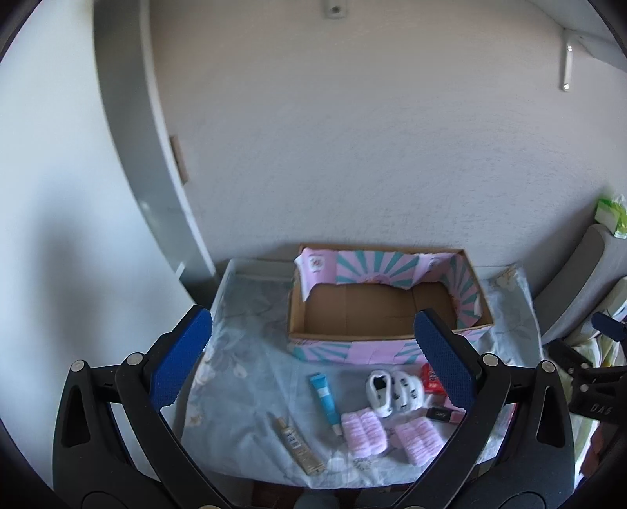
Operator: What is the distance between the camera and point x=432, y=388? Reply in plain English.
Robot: Roughly 34.5 cm from the viewpoint.
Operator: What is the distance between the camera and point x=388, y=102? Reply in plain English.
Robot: Roughly 29.3 cm from the viewpoint.
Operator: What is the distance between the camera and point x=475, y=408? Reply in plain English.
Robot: Roughly 4.8 cm from the viewpoint.
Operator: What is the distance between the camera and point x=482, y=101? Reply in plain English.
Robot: Roughly 25.6 cm from the viewpoint.
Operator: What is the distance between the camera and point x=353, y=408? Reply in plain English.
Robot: Roughly 33.5 cm from the viewpoint.
